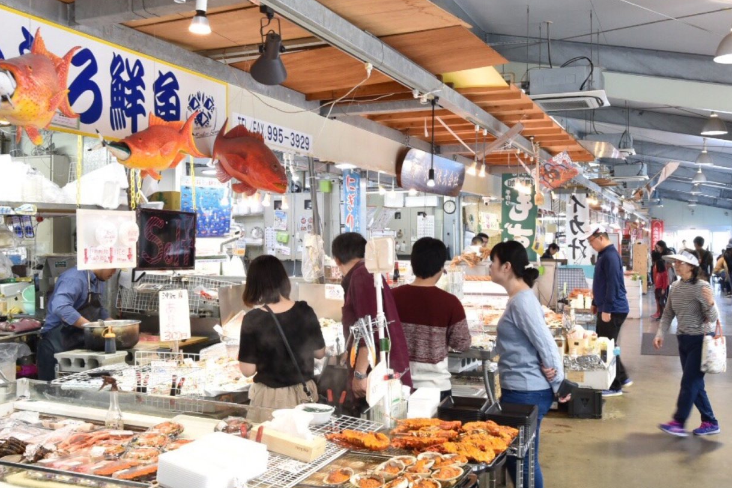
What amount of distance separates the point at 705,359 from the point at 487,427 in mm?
4174

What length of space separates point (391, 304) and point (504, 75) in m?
4.01

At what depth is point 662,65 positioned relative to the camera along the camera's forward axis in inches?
419

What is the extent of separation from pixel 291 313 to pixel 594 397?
16.0 feet

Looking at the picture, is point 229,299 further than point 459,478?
Yes

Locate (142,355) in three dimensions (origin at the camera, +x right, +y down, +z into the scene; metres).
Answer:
(-1.70, 0.85, 5.28)

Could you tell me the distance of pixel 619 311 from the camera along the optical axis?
861cm

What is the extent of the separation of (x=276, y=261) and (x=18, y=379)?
1.53 meters

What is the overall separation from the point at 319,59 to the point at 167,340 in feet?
7.69

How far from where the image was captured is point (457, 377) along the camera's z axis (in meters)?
8.37

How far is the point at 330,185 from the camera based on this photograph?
10.5 m

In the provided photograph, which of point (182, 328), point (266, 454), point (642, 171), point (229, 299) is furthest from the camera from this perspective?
point (642, 171)

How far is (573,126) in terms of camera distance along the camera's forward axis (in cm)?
1781

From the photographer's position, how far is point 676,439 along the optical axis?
6898 millimetres

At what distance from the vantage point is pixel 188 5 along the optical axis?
349cm

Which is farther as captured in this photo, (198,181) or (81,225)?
(198,181)

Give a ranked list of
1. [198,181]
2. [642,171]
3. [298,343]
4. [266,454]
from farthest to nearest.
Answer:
[642,171], [198,181], [298,343], [266,454]

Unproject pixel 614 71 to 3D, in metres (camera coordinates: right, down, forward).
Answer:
(4.01, -2.78, 10.97)

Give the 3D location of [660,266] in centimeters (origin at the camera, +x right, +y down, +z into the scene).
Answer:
(792, 61, 1836)

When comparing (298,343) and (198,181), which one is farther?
(198,181)

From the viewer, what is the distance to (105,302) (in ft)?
26.4

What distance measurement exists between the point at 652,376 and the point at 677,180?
73.5ft

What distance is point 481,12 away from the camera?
397 inches
